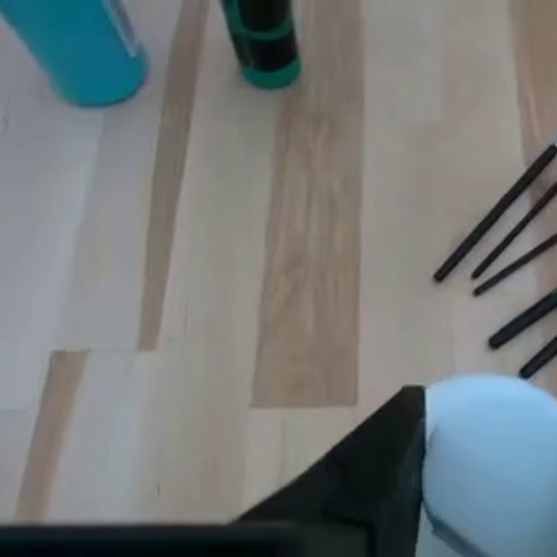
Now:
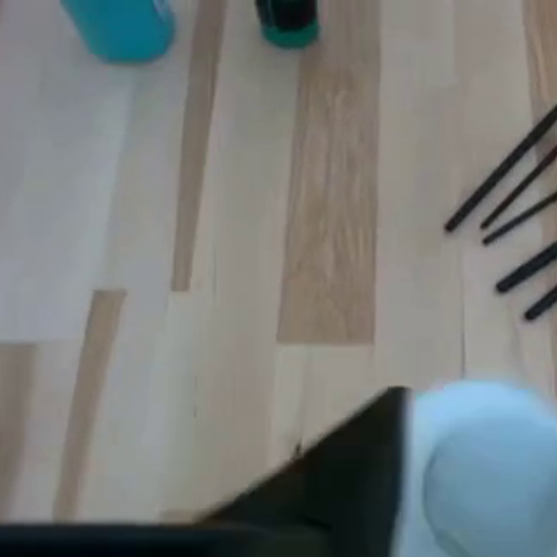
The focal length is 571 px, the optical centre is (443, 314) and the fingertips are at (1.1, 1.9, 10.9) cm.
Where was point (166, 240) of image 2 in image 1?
[133, 295]
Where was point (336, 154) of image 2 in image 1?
[316, 199]
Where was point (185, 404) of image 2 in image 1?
[149, 477]
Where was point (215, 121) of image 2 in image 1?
[189, 167]
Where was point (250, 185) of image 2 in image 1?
[225, 235]
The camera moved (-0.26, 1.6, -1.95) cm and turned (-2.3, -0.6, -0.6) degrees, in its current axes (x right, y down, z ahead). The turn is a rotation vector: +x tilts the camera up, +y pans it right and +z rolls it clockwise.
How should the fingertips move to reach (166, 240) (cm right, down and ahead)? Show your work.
Same point in image 1: (133, 295)
Lens distortion: small
Corrected for the turn = (133, 295) rotated by (2.3, 0.6, 0.6) degrees = (140, 269)
Disparity in y = 269 - 240 = 29 px
Pixels from centre = 269 - 314 = -45 px
Depth = (focal length * move down - pixels from centre * move ahead) / disparity = (571 * 1.6 - (-45) * (-1.95)) / 29 = (913.6 - 87.75) / 29 = 825.85 / 29 = 28.5 cm
Right of the camera = (x - centre x) * depth / focal length = (166 - 443) * 28.5 / 571 = -13.8 cm
Down from the camera = (y - centre y) * depth / focal length = (240 - 314) * 28.5 / 571 = -3.7 cm
Offset = (right, down, depth) - fingertips = (-13.8, -3.7, 28.5) - (1.1, 1.9, 10.9) = (-14.9, -5.6, 17.6) cm
Between the fingers? no
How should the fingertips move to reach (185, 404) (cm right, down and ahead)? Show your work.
Same point in image 1: (149, 477)
Lens distortion: small
Corrected for the turn = (149, 477) rotated by (2.3, 0.6, 0.6) degrees = (158, 449)
Disparity in y = 449 - 404 = 45 px
Pixels from centre = 449 - 314 = 135 px
Depth = (focal length * move down - pixels from centre * move ahead) / disparity = (571 * 1.6 - 135 * (-1.95)) / 45 = (913.6 - (-263.25)) / 45 = 1176.85 / 45 = 26.2 cm
Right of the camera = (x - centre x) * depth / focal length = (185 - 443) * 26.2 / 571 = -11.8 cm
Down from the camera = (y - centre y) * depth / focal length = (404 - 314) * 26.2 / 571 = 4.1 cm
Offset = (right, down, depth) - fingertips = (-11.8, 4.1, 26.2) - (1.1, 1.9, 10.9) = (-12.9, 2.2, 15.3) cm
Between the fingers? no
